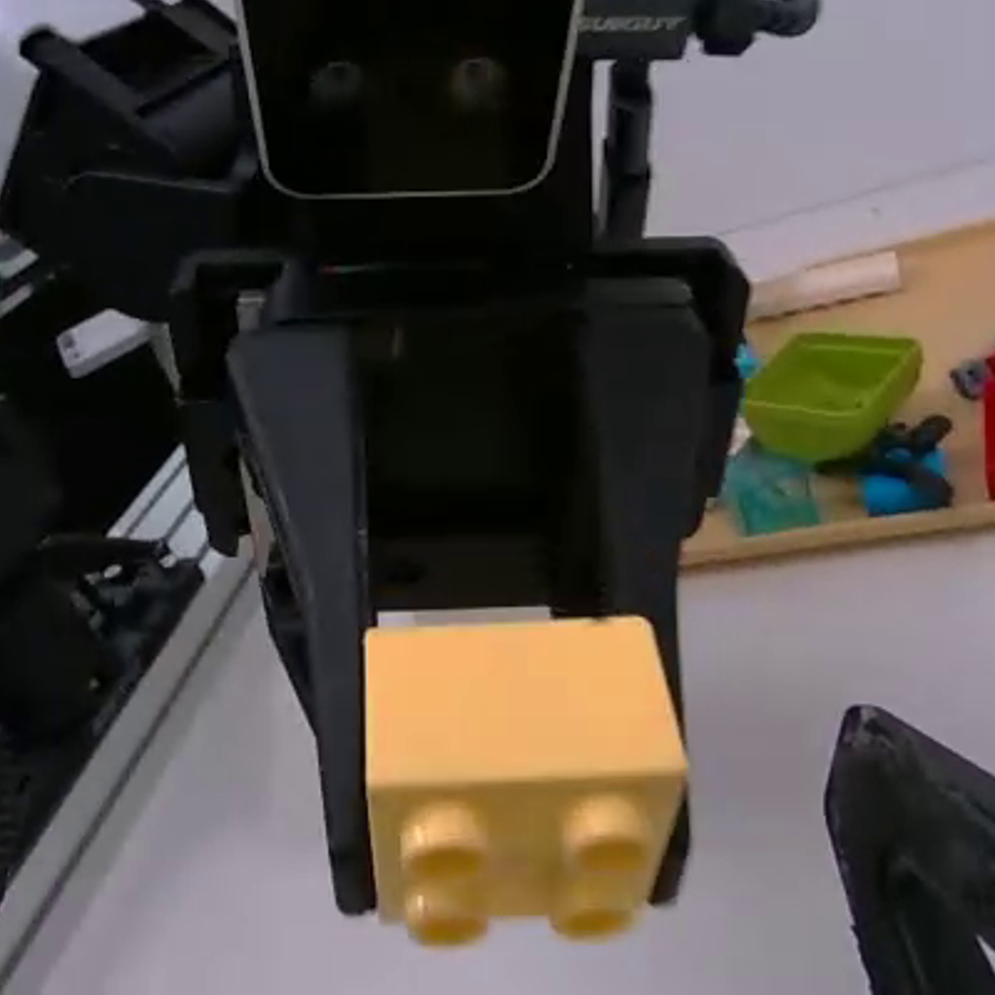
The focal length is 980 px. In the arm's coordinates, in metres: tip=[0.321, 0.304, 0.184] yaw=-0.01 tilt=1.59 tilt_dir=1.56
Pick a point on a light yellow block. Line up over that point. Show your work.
Light yellow block: pixel (526, 769)
Where the gripper would land: (433, 795)
Offset right in the picture: about 0.010 m
Offset up in the picture: about -0.001 m
Picture right, in the arm's axes = (cos(yaw), sin(yaw)) = (cos(-0.01), sin(-0.01)) = (1.000, -0.010)
Picture up, in the arm's axes = (-sin(yaw), cos(yaw)) = (0.010, 1.000)
Move = offset right * picture right + offset up * picture up = 0.010 * (1.000, -0.010) + (-0.001) * (0.010, 1.000) = (0.010, -0.001) m
New position = tip + move = (0.321, 0.304) + (0.010, -0.001) = (0.331, 0.303) m
Length of the move = sqrt(0.010^2 + (-0.001)^2) = 0.010 m
Already lined up (within 0.02 m)? 0.010 < 0.02, so yes
